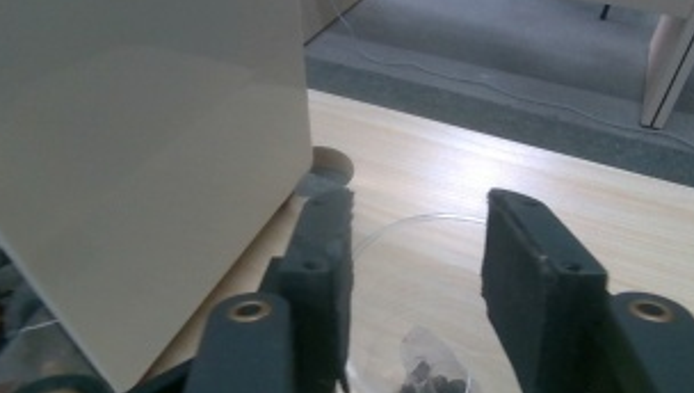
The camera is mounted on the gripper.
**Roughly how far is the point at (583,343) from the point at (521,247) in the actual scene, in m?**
about 0.018 m

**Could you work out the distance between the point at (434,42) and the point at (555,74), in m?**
about 0.448 m

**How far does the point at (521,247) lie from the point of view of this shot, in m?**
about 0.082 m

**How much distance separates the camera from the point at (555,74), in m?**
about 1.645 m

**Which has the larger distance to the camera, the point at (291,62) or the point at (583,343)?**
the point at (291,62)

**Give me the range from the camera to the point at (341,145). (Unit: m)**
about 0.337 m

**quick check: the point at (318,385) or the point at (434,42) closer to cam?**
the point at (318,385)

